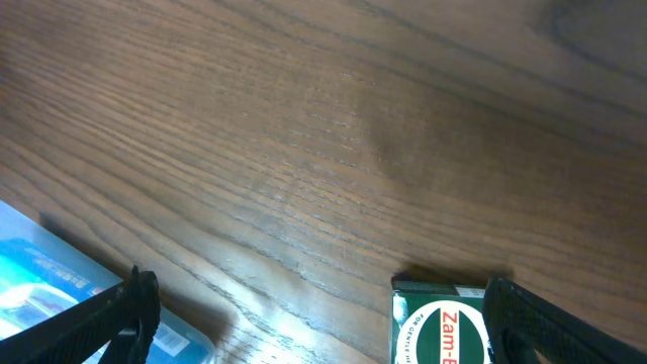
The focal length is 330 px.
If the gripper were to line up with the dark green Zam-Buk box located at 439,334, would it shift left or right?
Right.

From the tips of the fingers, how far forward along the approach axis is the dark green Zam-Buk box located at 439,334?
Around 6 centimetres.

